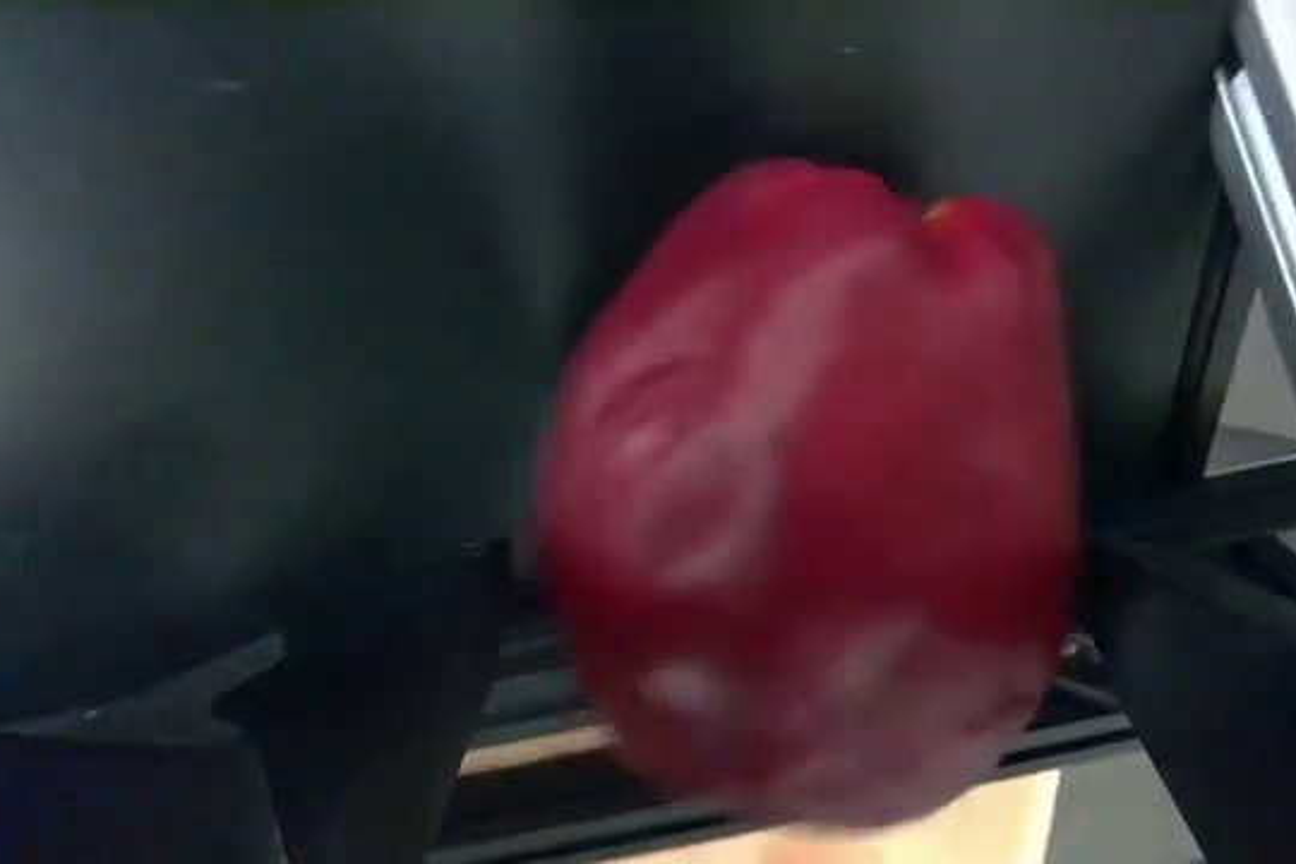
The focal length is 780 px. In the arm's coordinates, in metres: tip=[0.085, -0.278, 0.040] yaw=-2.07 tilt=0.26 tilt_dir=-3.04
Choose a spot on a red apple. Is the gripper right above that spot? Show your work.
Red apple: pixel (817, 490)
Where the gripper would land: (806, 573)
Gap right in the picture ≈ -0.001 m
Gap up in the picture ≈ 0.021 m
Picture right, in the arm's axes = (cos(yaw), sin(yaw)) = (cos(-2.07), sin(-2.07)) = (-0.479, -0.878)
Picture up, in the arm's axes = (-sin(yaw), cos(yaw)) = (0.878, -0.479)
Move = gap right · picture right + gap up · picture up = -0.001 · (-0.479, -0.878) + 0.021 · (0.878, -0.479) = (0.019, -0.009) m
New position = tip + move = (0.085, -0.278) + (0.019, -0.009) = (0.104, -0.287) m
Distance to move = √(0.019² + (-0.009)²) = 0.021 m
Lined up (within 0.02 m)? 0.021 ≥ 0.02, so no
